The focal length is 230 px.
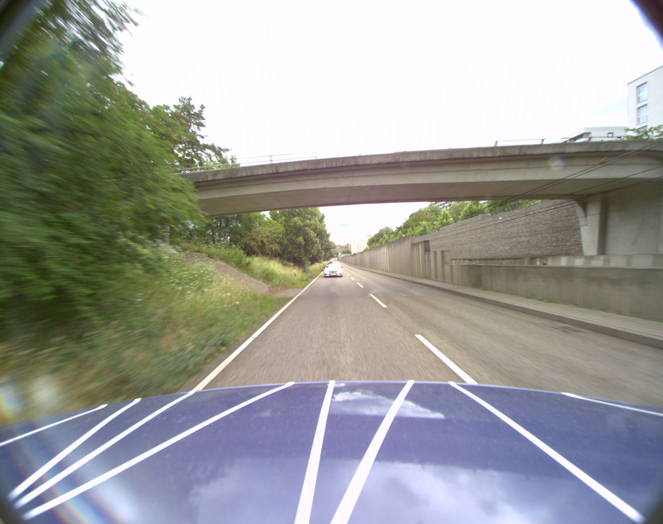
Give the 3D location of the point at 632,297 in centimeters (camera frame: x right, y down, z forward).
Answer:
(610, 68, 474)

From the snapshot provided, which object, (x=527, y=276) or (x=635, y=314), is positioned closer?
(x=635, y=314)

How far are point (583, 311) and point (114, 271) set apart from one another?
996 cm

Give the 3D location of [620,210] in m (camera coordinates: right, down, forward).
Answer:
(15.82, -2.95, 12.78)

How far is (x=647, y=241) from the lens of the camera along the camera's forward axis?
38.4 ft

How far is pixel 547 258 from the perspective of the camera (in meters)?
16.5

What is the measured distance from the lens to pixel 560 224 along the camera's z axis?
16105mm

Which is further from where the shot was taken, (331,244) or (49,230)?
(331,244)

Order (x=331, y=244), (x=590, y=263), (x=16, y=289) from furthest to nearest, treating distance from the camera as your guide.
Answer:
(x=331, y=244), (x=590, y=263), (x=16, y=289)

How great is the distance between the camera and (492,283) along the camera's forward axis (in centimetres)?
894

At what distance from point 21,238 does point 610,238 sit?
2226 cm

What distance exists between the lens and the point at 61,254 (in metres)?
2.98

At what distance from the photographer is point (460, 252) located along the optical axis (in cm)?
2895

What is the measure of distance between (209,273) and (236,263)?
6.58 m

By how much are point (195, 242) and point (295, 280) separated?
9.98m

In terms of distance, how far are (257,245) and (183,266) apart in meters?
14.1

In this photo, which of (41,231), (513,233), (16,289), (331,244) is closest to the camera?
(16,289)

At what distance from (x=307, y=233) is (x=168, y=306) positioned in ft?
68.4

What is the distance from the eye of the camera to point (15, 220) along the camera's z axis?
3038 millimetres

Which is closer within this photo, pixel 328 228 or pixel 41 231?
pixel 41 231

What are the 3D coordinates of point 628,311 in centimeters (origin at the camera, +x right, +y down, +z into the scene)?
(612, 97, 481)

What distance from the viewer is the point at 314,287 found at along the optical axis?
15.8 metres

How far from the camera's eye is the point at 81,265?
3494 millimetres
